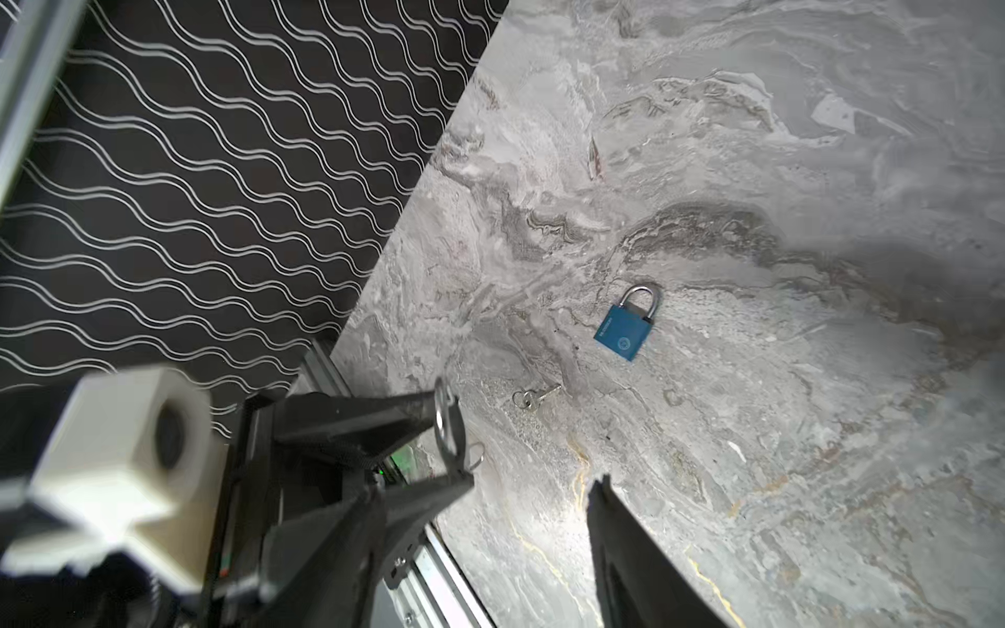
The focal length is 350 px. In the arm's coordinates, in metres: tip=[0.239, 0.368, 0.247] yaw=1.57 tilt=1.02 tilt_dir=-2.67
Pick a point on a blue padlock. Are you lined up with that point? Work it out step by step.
Blue padlock: pixel (623, 332)
Where the gripper would land if lowered vertically: (664, 475)
Error right in the picture: about -0.009 m
Error up in the picture: about 0.105 m
Picture right, in the arm's axes = (cos(yaw), sin(yaw)) = (cos(1.57), sin(1.57)) = (0.001, 1.000)
Picture up, in the arm's axes = (-sin(yaw), cos(yaw)) = (-1.000, 0.001)
Move = error right * picture right + error up * picture up = -0.009 * (0.001, 1.000) + 0.105 * (-1.000, 0.001) = (-0.105, -0.009) m
Goal = tip + move = (0.239, 0.368) + (-0.105, -0.009) = (0.134, 0.359) m
Distance to move = sqrt((-0.105)^2 + (-0.009)^2) = 0.105 m
Lined up (within 0.02 m)? 0.105 >= 0.02, so no
